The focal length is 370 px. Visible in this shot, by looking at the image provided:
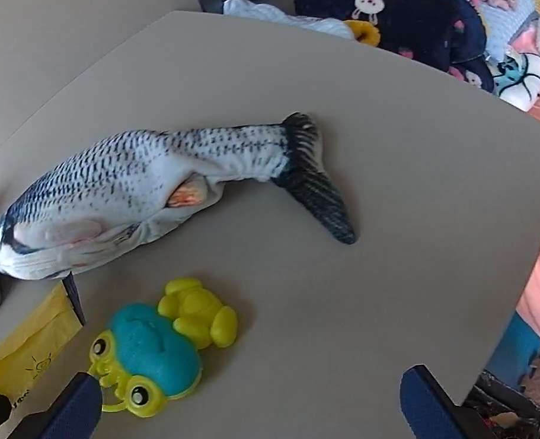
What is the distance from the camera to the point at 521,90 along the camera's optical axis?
538 mm

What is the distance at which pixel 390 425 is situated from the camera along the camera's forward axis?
0.136 m

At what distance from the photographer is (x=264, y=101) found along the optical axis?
272 millimetres

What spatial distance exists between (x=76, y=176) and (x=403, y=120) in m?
0.213

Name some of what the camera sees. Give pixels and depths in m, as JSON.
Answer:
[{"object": "wrapper", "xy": [25, 353], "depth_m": 0.145}, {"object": "fish", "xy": [156, 187], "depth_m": 0.187}, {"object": "dark bin", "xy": [505, 418], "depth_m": 0.595}, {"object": "table", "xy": [399, 252], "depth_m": 0.182}]

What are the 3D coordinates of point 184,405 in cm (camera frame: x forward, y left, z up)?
(15.6, 4.1, -8.9)

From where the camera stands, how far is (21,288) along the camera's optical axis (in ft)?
0.716

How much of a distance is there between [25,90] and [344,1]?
43.1cm

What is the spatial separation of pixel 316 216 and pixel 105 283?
132mm

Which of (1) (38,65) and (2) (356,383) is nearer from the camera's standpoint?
(2) (356,383)

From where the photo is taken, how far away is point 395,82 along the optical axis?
260 mm

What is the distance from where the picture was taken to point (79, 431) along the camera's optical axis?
80 mm

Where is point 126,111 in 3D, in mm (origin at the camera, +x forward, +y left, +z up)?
(309, 130, 103)

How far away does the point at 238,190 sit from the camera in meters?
0.224

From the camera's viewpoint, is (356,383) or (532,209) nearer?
(356,383)

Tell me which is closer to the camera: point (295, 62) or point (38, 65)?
point (295, 62)

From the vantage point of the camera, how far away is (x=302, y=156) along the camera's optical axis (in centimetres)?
20.2

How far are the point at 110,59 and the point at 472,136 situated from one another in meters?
0.399
